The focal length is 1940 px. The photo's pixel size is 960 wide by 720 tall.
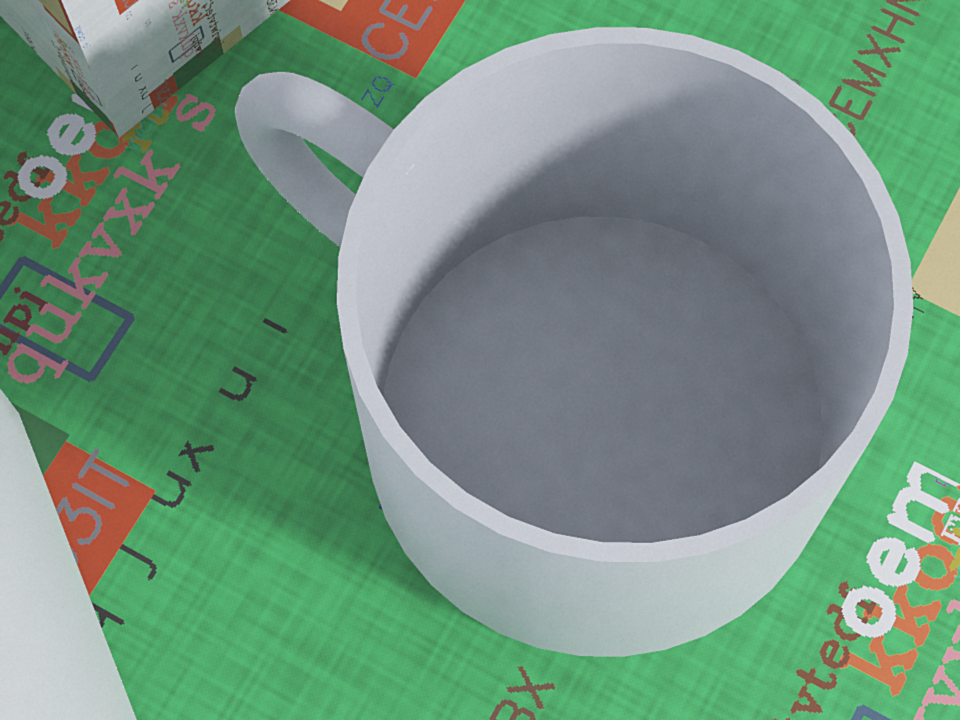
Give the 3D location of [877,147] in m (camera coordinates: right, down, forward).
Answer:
(0.082, -0.044, 0.399)

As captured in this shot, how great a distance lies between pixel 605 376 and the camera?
0.38 metres

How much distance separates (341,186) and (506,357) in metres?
0.05

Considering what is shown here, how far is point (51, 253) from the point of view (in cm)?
39.3

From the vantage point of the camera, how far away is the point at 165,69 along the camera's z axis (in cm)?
39.4

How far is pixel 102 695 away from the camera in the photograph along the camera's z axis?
326 mm

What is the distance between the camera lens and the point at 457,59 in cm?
40.7

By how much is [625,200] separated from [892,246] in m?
0.08

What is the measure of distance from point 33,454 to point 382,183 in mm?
104

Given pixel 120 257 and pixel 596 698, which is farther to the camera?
pixel 120 257

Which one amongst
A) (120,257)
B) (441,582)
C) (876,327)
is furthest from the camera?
(120,257)

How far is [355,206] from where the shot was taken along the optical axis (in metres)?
0.31

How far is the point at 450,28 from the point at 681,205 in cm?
6.8

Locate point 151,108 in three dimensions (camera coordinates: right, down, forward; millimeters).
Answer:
(-68, -52, 401)

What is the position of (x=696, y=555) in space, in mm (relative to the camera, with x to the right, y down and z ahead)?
(33, 30, 293)

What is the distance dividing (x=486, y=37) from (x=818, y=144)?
0.11 m

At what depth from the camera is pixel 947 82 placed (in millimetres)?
404

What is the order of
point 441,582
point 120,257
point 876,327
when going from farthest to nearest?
point 120,257
point 441,582
point 876,327

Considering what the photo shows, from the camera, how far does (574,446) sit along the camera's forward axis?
0.37 meters

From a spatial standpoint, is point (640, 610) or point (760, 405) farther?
point (760, 405)

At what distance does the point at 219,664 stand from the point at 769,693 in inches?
4.06

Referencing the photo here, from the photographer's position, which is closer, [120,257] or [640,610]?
[640,610]

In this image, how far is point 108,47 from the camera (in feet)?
1.22
